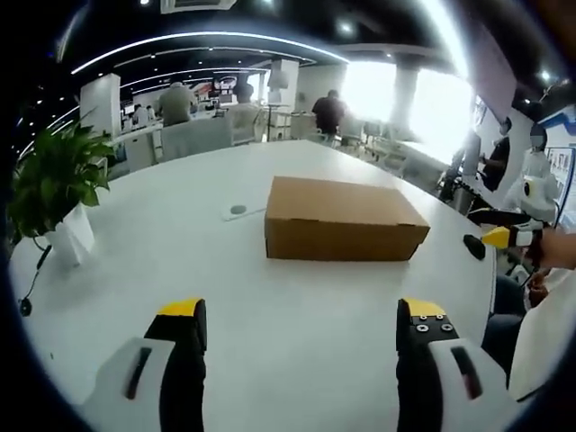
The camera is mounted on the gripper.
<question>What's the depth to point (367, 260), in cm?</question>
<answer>~35.4 cm</answer>
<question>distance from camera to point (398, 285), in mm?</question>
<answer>~306 mm</answer>
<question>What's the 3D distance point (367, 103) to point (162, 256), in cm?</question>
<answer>~564.1 cm</answer>
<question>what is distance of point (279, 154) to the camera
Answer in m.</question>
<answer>~0.870 m</answer>
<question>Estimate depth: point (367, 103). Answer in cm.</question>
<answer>~432.2 cm</answer>
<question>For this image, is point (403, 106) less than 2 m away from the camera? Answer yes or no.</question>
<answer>no</answer>
